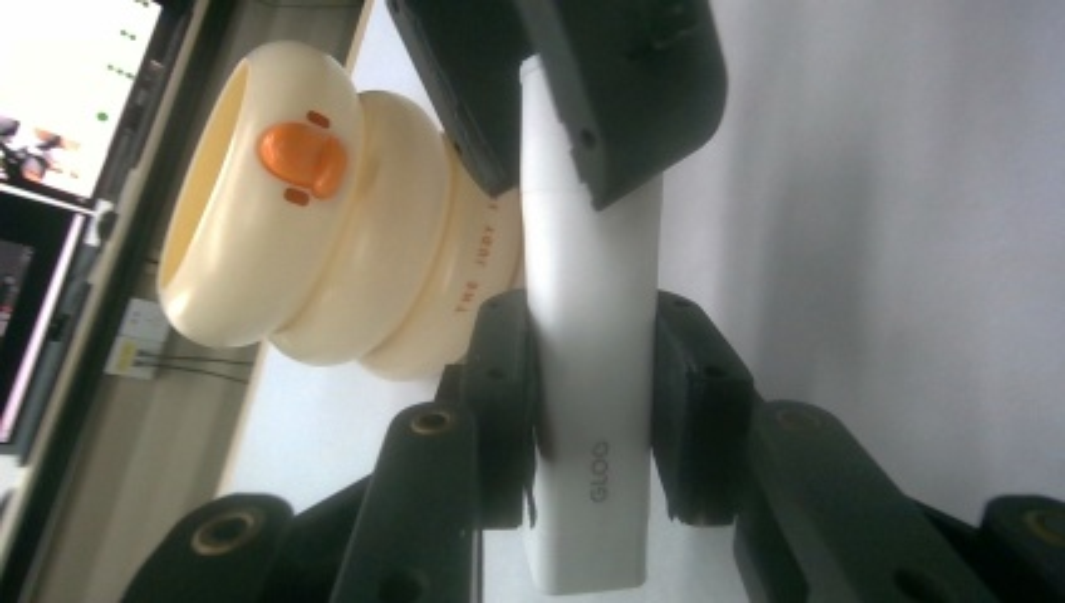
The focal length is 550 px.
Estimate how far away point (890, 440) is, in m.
0.105
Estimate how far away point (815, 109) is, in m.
0.135
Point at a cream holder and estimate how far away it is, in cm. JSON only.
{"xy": [342, 247], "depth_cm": 16.1}
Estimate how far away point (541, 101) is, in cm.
8.2
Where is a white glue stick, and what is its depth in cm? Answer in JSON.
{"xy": [589, 247], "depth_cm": 8.4}
